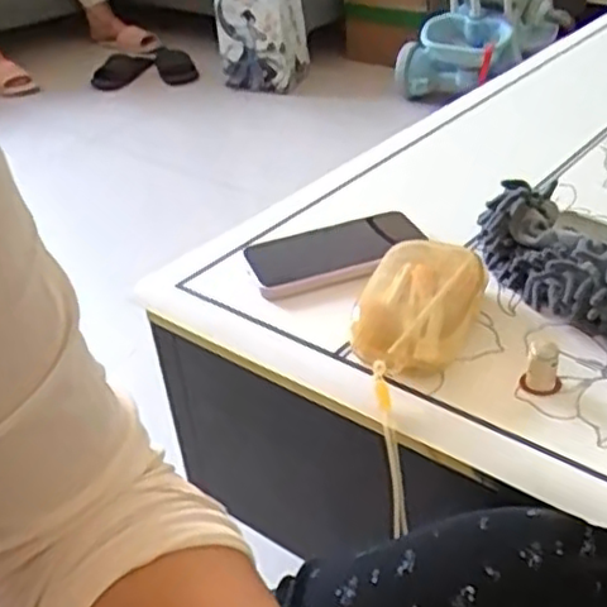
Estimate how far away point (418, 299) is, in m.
0.600
